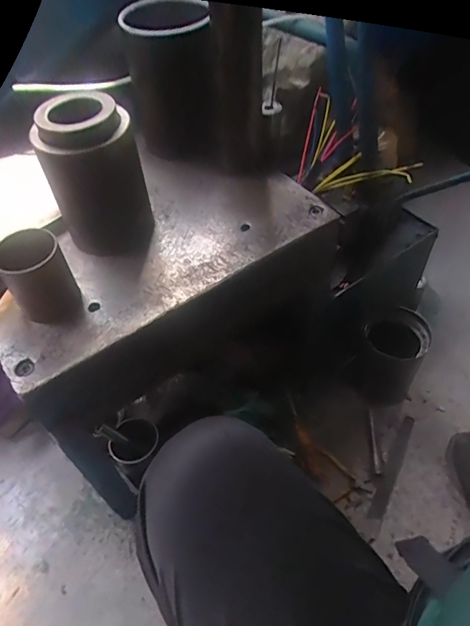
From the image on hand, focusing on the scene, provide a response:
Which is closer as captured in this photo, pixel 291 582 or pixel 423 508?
pixel 291 582

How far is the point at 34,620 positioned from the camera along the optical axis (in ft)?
2.39

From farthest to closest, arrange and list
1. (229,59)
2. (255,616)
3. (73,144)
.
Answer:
(229,59)
(73,144)
(255,616)

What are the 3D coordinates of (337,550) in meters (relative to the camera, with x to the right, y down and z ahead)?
(0.085, 0.197, 0.385)

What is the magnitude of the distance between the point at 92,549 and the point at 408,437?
60.2 centimetres

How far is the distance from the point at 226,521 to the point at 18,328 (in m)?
0.33

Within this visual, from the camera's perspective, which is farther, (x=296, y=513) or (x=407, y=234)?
(x=407, y=234)

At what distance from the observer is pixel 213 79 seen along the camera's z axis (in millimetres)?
637

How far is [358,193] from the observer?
0.79 metres

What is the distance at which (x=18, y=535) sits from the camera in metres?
0.81

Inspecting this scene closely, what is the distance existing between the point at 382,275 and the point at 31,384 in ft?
2.36

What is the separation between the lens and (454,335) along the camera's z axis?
100.6 cm

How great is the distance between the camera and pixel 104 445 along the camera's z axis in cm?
80.2

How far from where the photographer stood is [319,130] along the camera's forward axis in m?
0.82

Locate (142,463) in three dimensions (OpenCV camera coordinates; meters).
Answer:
(-0.164, 0.267, 0.820)

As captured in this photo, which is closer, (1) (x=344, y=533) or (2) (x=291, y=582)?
(2) (x=291, y=582)

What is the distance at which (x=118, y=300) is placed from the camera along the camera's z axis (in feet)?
1.84

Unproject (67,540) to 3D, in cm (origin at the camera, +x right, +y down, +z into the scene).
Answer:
(-29.4, 39.9, 81.4)

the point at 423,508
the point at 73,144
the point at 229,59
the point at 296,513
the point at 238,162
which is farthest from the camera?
the point at 423,508

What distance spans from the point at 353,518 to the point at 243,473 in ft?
1.67

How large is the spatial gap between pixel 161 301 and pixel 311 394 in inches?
19.47

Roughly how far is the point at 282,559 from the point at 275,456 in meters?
0.09

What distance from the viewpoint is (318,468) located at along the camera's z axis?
833 millimetres
